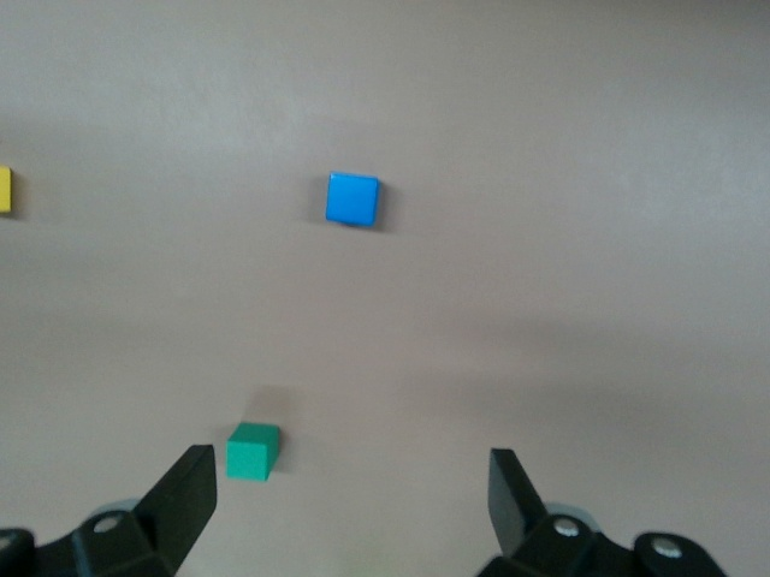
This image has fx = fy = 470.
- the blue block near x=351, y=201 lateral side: left
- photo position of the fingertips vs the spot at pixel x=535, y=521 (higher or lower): higher
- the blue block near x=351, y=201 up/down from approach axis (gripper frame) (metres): 0.114 up
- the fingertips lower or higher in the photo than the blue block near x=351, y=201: lower
